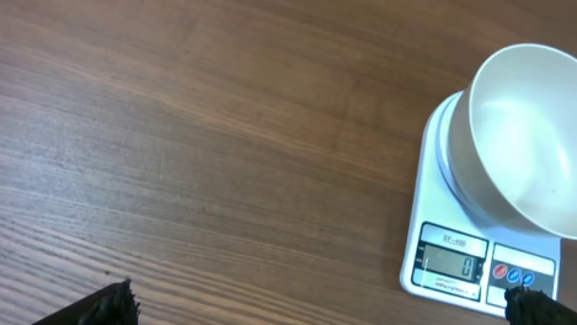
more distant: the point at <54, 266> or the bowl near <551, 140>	the bowl near <551, 140>
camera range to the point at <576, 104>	13.4 in
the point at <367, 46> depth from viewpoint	16.4 in
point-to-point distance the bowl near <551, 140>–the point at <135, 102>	15.3 in
